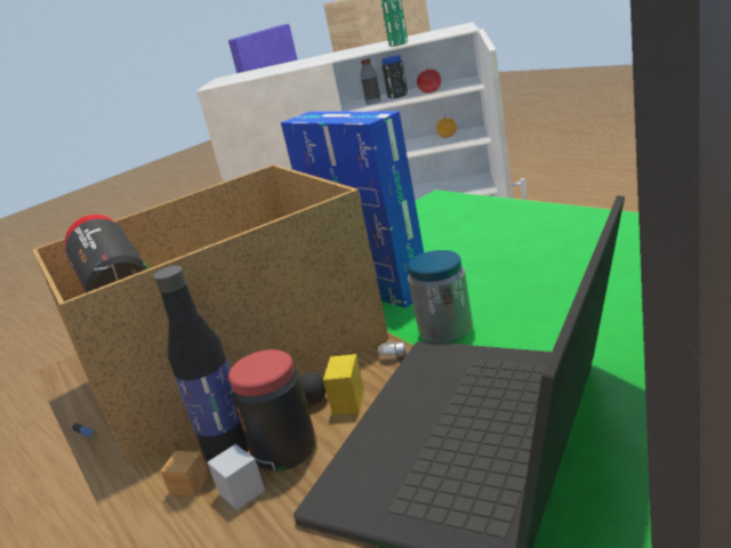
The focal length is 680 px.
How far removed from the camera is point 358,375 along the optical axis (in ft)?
2.72

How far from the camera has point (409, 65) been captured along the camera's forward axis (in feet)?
7.41

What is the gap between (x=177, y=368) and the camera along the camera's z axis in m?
0.72

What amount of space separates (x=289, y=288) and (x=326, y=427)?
0.18 metres

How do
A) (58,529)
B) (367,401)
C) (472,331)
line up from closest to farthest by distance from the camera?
(367,401)
(472,331)
(58,529)

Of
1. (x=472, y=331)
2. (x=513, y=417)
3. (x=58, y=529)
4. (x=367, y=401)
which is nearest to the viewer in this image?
(x=513, y=417)

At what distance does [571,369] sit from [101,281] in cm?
54.2

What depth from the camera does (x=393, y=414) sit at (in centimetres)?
77.7

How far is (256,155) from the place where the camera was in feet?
7.13

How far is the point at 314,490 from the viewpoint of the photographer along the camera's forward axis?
688mm

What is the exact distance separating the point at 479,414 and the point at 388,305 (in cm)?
33.6

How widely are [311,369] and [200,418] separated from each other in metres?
0.20

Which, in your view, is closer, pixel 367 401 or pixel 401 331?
pixel 367 401

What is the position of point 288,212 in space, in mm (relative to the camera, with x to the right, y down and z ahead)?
(-124, -98, 1095)

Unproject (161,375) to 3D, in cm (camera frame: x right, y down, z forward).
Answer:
(-24.0, 11.9, 79.5)

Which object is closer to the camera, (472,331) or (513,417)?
(513,417)

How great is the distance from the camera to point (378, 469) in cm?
69.8

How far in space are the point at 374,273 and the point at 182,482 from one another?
362 mm

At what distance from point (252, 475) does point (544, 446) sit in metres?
0.33

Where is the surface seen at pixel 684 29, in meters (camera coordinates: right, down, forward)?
(0.092, -0.071, 0.205)

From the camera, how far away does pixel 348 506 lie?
25.94 inches

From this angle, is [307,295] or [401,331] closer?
[307,295]

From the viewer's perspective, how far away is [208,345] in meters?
0.72
